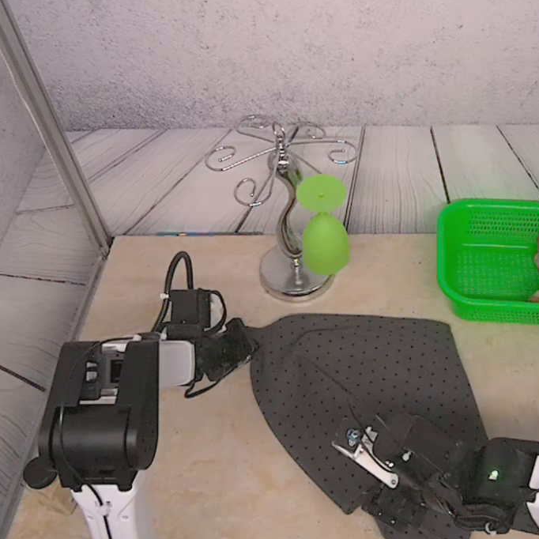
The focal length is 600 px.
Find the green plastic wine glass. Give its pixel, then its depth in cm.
(324, 248), 99.1 cm
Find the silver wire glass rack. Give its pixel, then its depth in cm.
(284, 277), 116.7 cm
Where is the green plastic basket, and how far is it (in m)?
(488, 270), 1.179 m
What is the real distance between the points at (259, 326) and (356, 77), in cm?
47.1
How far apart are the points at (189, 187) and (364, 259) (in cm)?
37.6
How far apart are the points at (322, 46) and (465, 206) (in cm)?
41.3
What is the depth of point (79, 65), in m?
0.984
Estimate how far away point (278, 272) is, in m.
1.161
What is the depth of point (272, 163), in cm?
96.7
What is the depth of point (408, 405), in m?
0.973
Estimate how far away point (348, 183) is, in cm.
117.8
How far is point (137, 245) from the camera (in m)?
1.251
